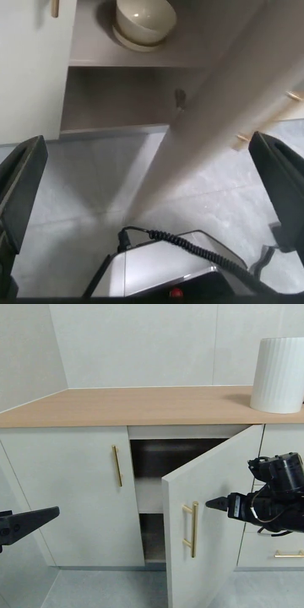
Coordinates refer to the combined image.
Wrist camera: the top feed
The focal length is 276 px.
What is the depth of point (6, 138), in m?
0.775
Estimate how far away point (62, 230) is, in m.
0.841
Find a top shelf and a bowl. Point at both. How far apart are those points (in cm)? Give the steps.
Top shelf: at (92, 46), depth ≈ 63.1 cm
Bowl: at (145, 17), depth ≈ 66.5 cm
Offset across the image ≈ 15.2 cm
Depth offset = 66.5 - 63.1 = 3.4 cm
Straight-line distance = sqrt(offset across the image^2 + depth offset^2) = sqrt(15.2^2 + 3.4^2) = 15.6 cm
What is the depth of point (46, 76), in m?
0.592
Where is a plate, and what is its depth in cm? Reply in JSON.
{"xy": [132, 44], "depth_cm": 64.6}
